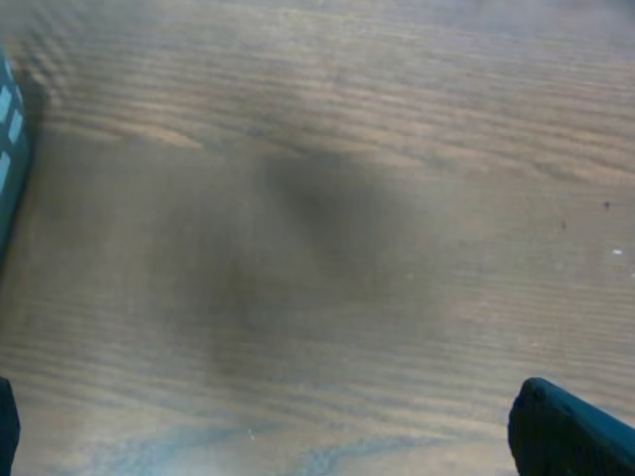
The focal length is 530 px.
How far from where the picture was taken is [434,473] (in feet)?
1.016

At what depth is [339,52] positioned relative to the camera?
0.411 m

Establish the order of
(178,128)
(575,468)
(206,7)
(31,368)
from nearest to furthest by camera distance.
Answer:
(575,468)
(31,368)
(178,128)
(206,7)

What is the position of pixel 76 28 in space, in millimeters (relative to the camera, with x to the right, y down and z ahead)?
(-190, -166, 391)

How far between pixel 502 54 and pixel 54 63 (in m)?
0.351

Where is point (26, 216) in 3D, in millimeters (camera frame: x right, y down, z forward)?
(-193, -14, 330)

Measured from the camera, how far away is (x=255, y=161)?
1.205 feet

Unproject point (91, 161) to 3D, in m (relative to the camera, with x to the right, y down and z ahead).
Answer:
(-0.158, -0.054, 0.351)

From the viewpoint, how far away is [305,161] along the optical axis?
0.372 m

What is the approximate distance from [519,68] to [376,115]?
0.126 m

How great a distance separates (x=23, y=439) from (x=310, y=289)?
189 mm

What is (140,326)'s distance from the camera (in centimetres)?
31.5

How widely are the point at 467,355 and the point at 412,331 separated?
0.036m

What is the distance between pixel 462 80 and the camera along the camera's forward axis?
1.363ft

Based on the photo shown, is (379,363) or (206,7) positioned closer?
(379,363)

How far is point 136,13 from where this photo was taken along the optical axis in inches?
15.87

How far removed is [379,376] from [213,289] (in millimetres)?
115

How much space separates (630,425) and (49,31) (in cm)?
48.4

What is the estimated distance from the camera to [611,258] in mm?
375

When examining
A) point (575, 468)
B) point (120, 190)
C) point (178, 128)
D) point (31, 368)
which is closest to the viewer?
point (575, 468)

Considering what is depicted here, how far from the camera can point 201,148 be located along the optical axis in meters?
0.366

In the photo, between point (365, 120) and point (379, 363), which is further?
point (365, 120)

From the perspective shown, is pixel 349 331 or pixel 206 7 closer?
pixel 349 331
